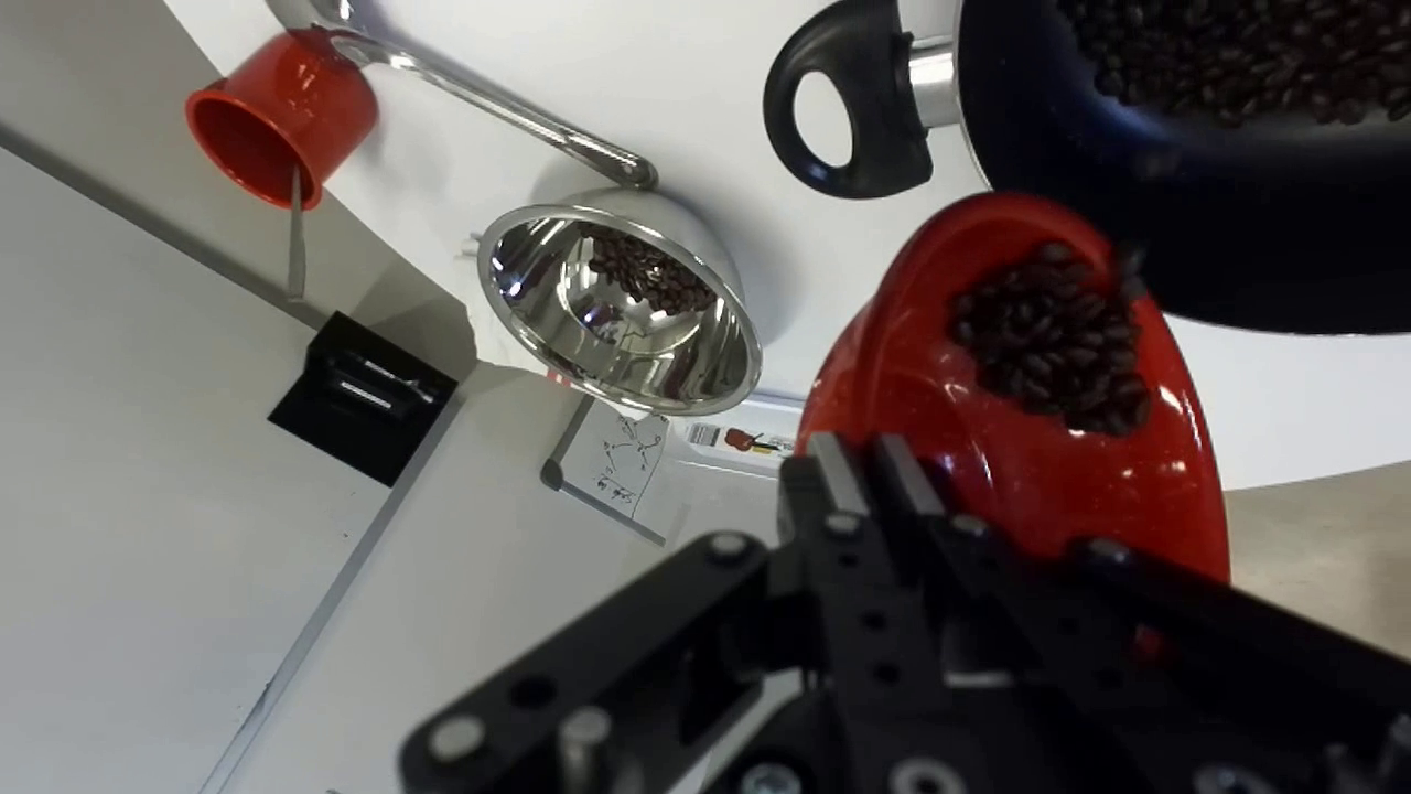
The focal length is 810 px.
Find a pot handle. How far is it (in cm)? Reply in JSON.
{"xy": [850, 45], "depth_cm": 28.8}
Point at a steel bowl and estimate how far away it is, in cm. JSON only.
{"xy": [664, 362], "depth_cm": 58.4}
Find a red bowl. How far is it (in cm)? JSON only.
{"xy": [1061, 483], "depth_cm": 22.1}
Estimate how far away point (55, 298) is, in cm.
112.3
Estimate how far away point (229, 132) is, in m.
0.53
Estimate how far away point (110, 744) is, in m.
1.00
